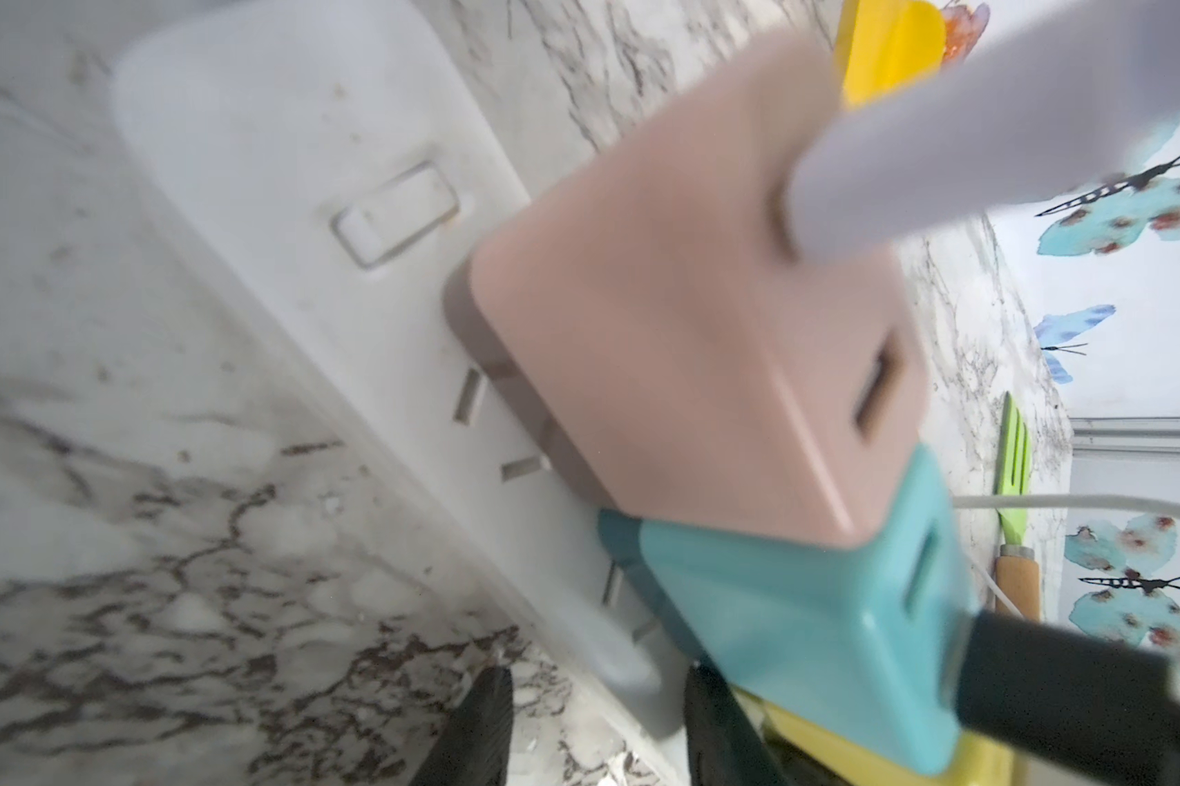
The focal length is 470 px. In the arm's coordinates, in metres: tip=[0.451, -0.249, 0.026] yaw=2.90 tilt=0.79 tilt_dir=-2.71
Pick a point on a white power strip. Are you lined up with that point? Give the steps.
White power strip: pixel (322, 144)
Where the gripper would land if lowered straight down: (552, 657)
Error right in the image ≈ -0.046 m
Error up in the image ≈ 0.094 m
Image right, in the arm's axes = (cos(yaw), sin(yaw)) = (cos(2.90), sin(2.90)) = (-0.971, 0.239)
Image up, in the arm's axes = (-sin(yaw), cos(yaw)) = (-0.239, -0.971)
Move = error right × image right + error up × image up = -0.046 × (-0.971, 0.239) + 0.094 × (-0.239, -0.971) = (0.022, -0.102) m
Goal = tip + move = (0.451, -0.249) + (0.022, -0.102) = (0.473, -0.351) m
Distance to move = √(0.022² + (-0.102)²) = 0.104 m
Lined up (within 0.02 m)? 0.104 ≥ 0.02, so no
